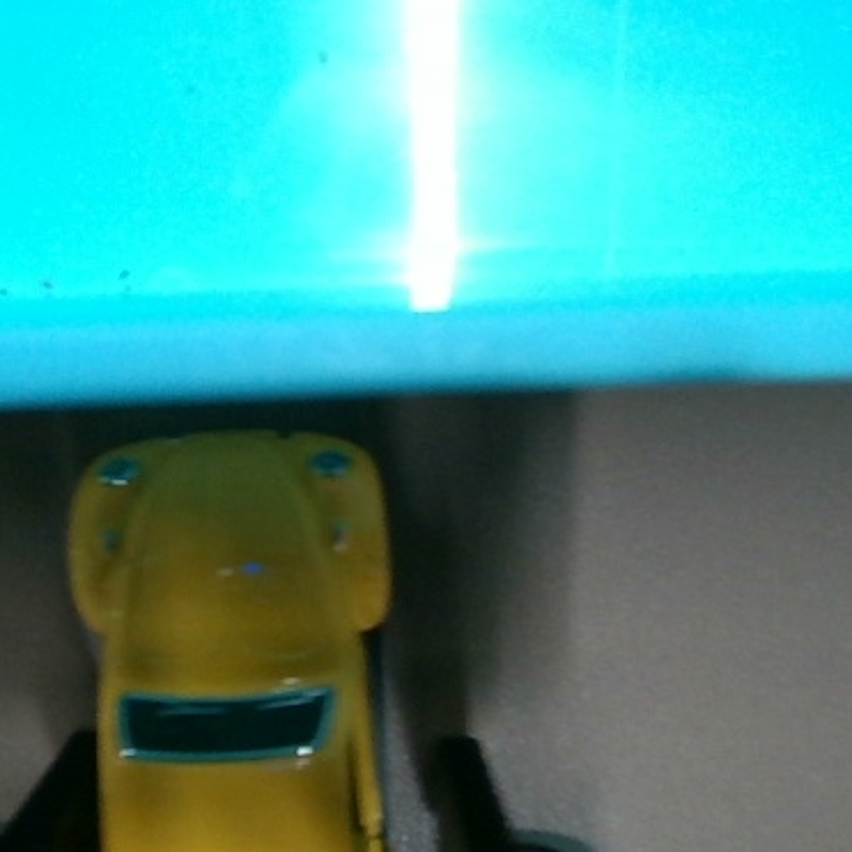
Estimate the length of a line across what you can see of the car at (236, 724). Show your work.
True span ≈ 3.9 cm
Opposite edges: (96, 728), (372, 722)
Apparent span = √((372 - 96)² + (728 - 722)²) = 276 px
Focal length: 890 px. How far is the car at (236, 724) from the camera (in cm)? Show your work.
Distance = focal length · true span / apparent span = 890 · 3.9 / 276 = 12.6 cm
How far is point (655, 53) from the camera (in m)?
0.14
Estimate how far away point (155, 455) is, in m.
0.14
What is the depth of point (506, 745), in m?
0.16
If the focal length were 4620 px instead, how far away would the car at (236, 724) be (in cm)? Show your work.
Distance = focal length · true span / apparent span = 4620 · 3.9 / 276 = 65.3 cm
